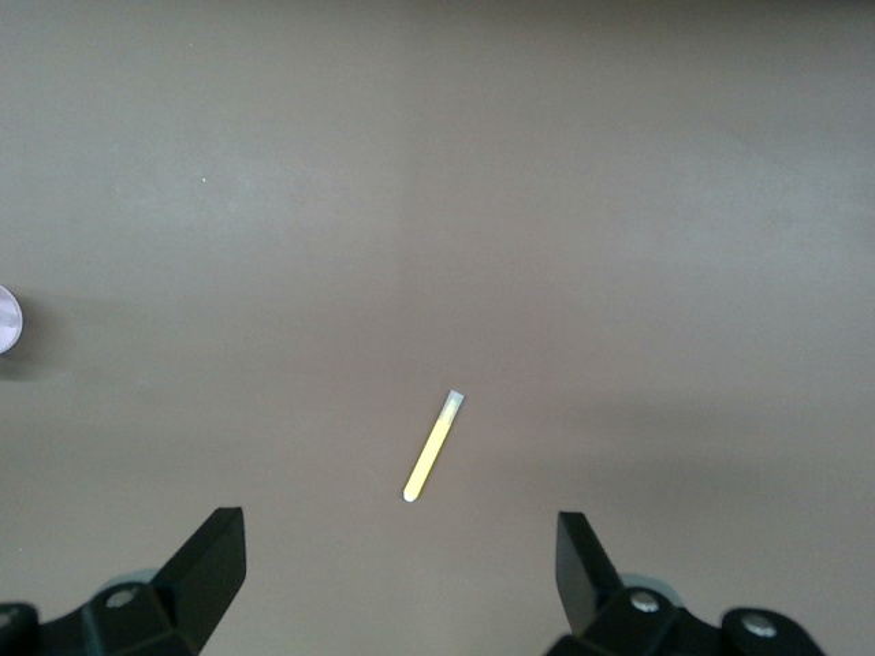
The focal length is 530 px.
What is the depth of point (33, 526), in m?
0.587
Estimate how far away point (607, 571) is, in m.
0.116
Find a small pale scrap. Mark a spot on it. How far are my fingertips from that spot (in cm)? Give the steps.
Where the fingertips would meet: pixel (406, 522), depth ≈ 16.4 cm
Small pale scrap: pixel (445, 420), depth ≈ 57.7 cm
Ahead = object depth - fingertip depth = 57.7 - 16.4 = 41.3 cm
Right of the fingertips ≈ 1.5 cm
Down from the fingertips ≈ 3.8 cm
Straight-line distance = √(ahead² + right² + down²) = √(41.3² + 1.5² + 3.8²) = 41.5 cm
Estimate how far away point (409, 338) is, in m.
0.570
